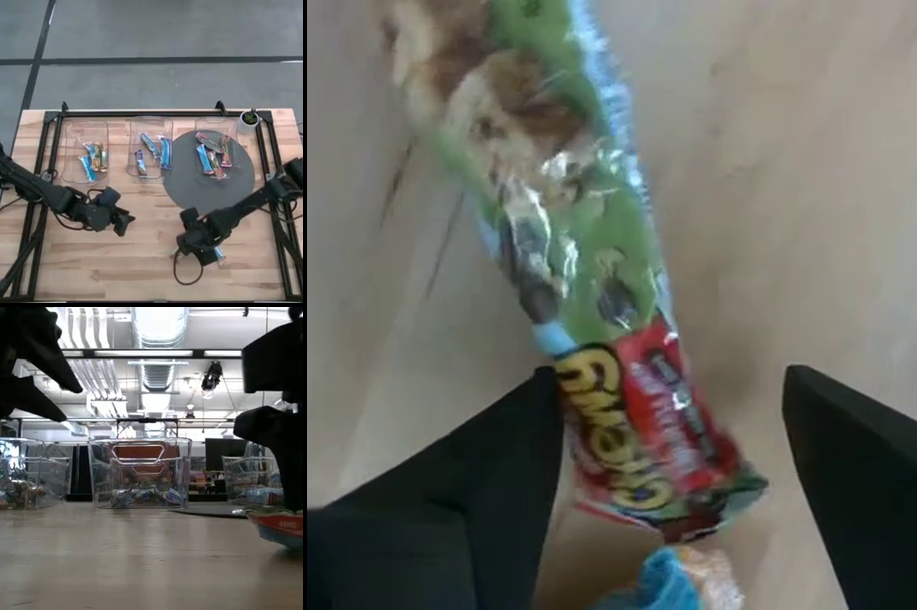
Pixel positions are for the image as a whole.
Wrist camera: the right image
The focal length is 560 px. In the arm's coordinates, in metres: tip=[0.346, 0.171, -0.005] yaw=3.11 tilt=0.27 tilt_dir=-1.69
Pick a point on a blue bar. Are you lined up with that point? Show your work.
Blue bar: pixel (673, 587)
Going straight down, the gripper lands at: (688, 397)
Gap right in the picture ≈ -0.003 m
Gap up in the picture ≈ -0.034 m
Picture right, in the arm's axes = (cos(yaw), sin(yaw)) = (cos(3.11), sin(3.11)) = (-1.000, 0.032)
Picture up, in the arm's axes = (-sin(yaw), cos(yaw)) = (-0.032, -1.000)
Move = gap right · picture right + gap up · picture up = -0.003 · (-1.000, 0.032) + (-0.034) · (-0.032, -1.000) = (0.004, 0.034) m
Target = tip + move = (0.346, 0.171) + (0.004, 0.034) = (0.350, 0.205) m
Length of the move = √(0.004² + 0.034²) = 0.034 m
Lined up (within 0.02 m)? 0.034 ≥ 0.02, so no
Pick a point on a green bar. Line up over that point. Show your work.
Green bar: pixel (589, 288)
Going straight down, the gripper lands at: (688, 397)
Gap right in the picture ≈ -0.018 m
Gap up in the picture ≈ 0.023 m
Picture right, in the arm's axes = (cos(yaw), sin(yaw)) = (cos(3.11), sin(3.11)) = (-1.000, 0.032)
Picture up, in the arm's axes = (-sin(yaw), cos(yaw)) = (-0.032, -1.000)
Move = gap right · picture right + gap up · picture up = -0.018 · (-1.000, 0.032) + 0.023 · (-0.032, -1.000) = (0.017, -0.024) m
Target = tip + move = (0.346, 0.171) + (0.017, -0.024) = (0.363, 0.147) m
Length of the move = √(0.017² + (-0.024)²) = 0.029 m
Already lined up (within 0.02 m)? 0.029 ≥ 0.02, so no
